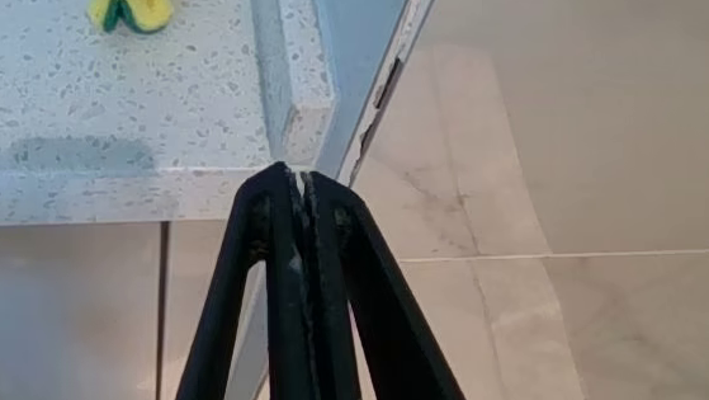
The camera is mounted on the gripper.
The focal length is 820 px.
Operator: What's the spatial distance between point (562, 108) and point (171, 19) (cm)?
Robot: 17 cm
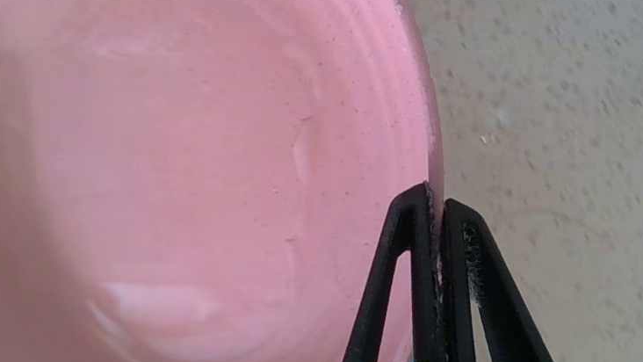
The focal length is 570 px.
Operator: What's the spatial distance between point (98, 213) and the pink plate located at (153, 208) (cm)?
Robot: 2 cm
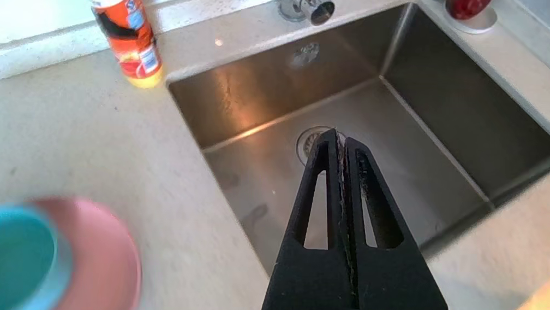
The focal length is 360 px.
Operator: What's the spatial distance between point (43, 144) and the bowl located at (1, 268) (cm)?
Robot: 17 cm
